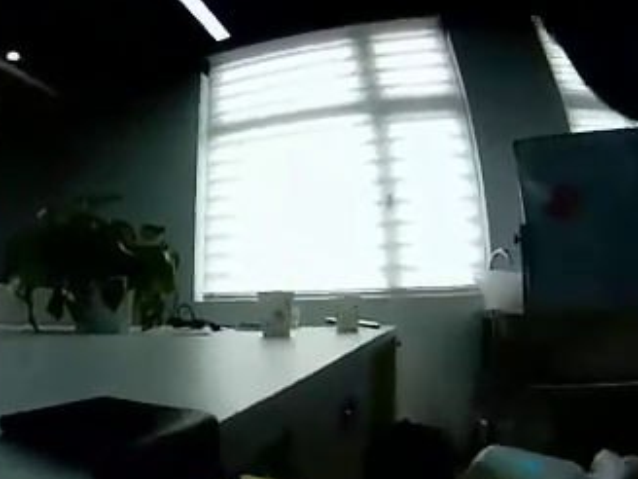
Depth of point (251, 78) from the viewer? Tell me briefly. Looks like 2.79 metres.
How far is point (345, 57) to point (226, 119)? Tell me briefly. Somewhere around 0.94 metres.
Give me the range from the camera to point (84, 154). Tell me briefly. Roughly 3.04 metres from the viewpoint.
